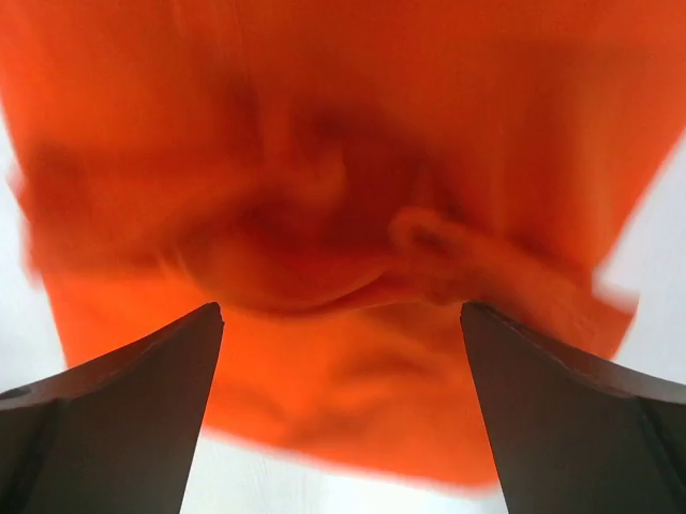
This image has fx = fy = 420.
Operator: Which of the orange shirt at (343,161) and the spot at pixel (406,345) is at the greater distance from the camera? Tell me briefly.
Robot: The spot at pixel (406,345).
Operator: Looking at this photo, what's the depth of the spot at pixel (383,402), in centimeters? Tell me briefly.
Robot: 19.7 cm from the camera.
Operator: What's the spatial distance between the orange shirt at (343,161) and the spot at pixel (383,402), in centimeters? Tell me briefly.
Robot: Around 11.4 cm, point to point.
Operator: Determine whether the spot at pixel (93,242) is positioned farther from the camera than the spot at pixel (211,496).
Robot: no
